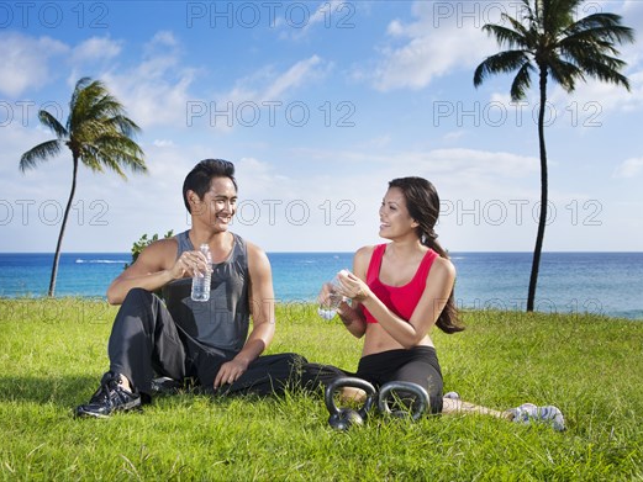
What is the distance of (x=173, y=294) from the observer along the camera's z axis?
225 inches

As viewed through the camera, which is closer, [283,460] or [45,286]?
[283,460]

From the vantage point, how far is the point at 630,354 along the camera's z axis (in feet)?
32.9

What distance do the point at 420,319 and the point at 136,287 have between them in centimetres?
212

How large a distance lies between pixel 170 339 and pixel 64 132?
81.9 feet

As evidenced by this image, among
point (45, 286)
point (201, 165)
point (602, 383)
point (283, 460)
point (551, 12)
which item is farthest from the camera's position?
point (45, 286)

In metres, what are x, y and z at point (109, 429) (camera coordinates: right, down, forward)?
(-1.30, 1.16, 4.28)

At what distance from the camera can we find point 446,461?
394cm

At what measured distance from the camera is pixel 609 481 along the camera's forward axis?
390 cm

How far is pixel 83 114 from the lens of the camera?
2756 centimetres

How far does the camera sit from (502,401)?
611 cm

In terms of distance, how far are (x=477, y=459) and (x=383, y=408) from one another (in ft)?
2.44

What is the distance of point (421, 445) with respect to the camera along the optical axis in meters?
4.18

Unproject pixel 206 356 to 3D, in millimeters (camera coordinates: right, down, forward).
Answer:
(-918, 928, 5592)

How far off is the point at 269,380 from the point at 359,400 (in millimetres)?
700

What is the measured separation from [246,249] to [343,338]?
464cm

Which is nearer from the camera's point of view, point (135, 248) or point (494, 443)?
point (494, 443)

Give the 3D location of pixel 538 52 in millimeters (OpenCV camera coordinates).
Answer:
(6539, -5686, 21262)

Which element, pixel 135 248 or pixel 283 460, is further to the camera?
pixel 135 248

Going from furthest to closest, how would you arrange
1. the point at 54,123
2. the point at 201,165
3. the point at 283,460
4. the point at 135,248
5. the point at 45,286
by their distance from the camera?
the point at 45,286
the point at 54,123
the point at 135,248
the point at 201,165
the point at 283,460

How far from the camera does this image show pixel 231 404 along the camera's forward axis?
196 inches

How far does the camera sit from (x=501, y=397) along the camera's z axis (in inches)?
243

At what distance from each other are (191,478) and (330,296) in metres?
1.74
